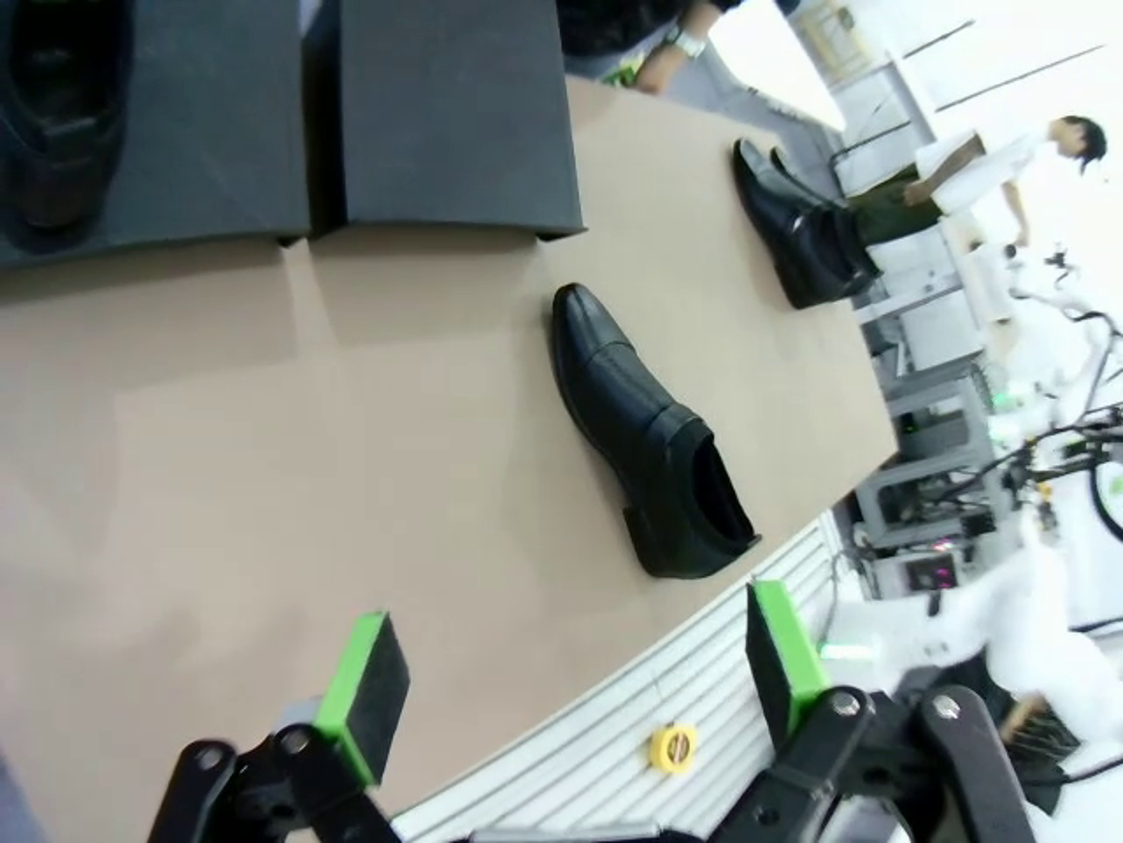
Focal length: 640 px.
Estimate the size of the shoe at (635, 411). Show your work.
Physical size: about 26.7 cm
Opposite edges: (575, 285), (713, 574)
Apparent size = sqrt((713 - 575)^2 + (574 - 285)^2) = 320 px
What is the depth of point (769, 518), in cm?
69.6
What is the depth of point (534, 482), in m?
0.499
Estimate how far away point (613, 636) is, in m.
0.512
